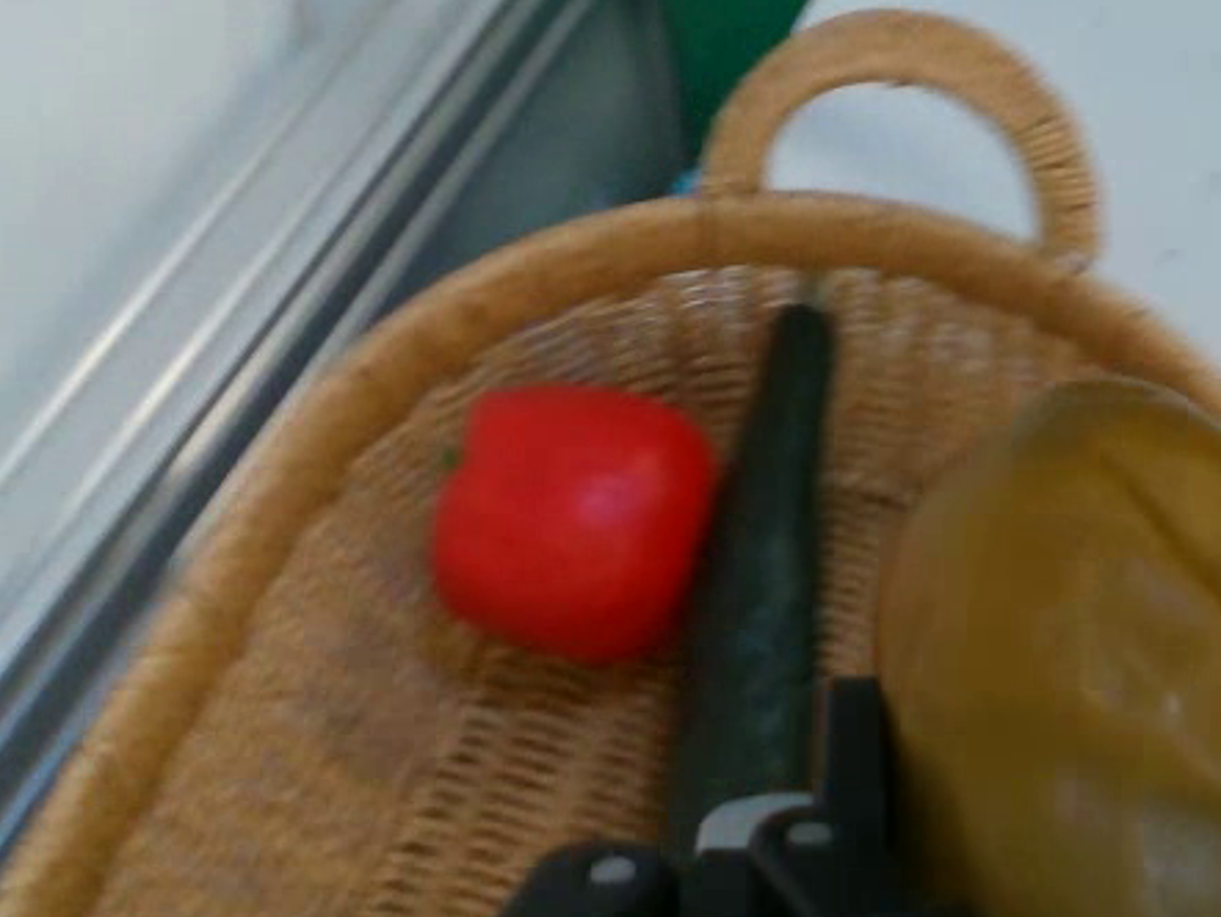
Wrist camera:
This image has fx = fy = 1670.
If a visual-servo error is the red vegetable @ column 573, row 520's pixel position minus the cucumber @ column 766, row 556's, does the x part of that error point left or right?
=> Left.
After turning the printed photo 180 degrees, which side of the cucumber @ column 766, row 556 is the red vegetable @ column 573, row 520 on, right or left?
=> Right.
